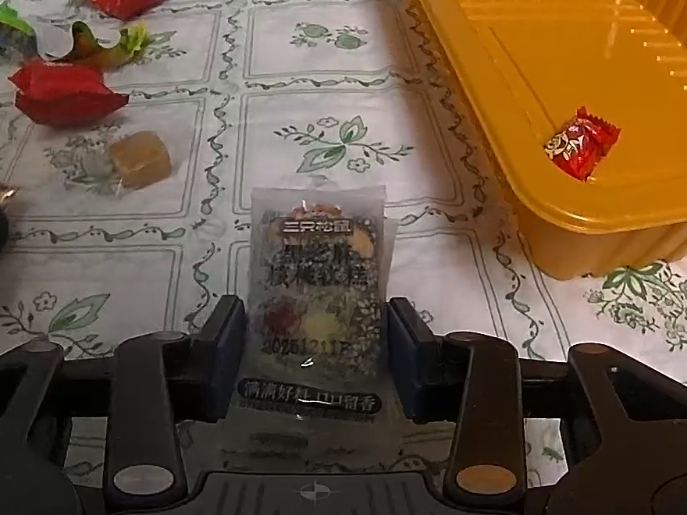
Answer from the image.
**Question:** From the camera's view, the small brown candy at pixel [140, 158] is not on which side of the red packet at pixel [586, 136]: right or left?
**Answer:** right

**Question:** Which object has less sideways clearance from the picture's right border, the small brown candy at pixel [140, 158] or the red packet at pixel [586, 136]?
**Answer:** the red packet

